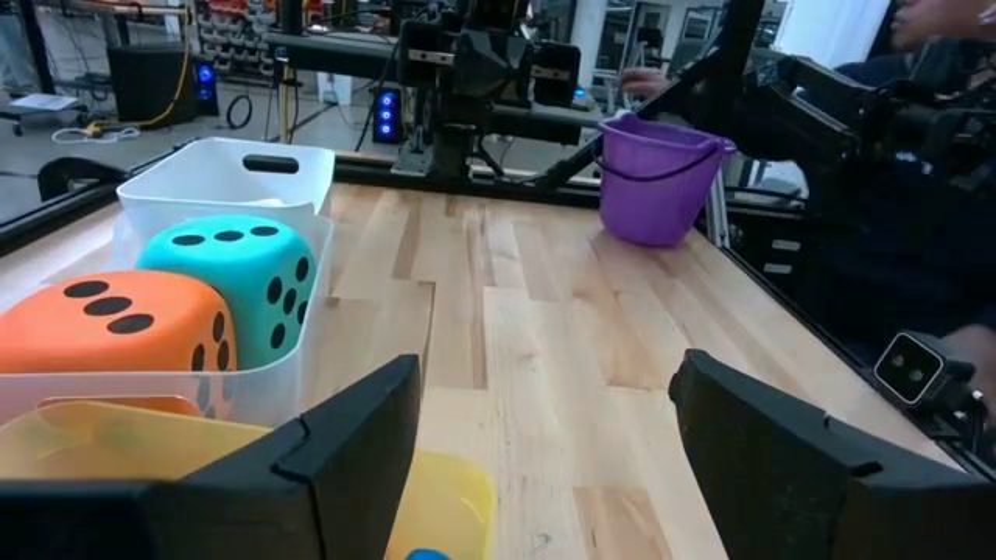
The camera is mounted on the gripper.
[request] What distance is the blue block at (x=243, y=254) from the robot's fingertips? Use inches.
[reply] It's 9.7 inches.
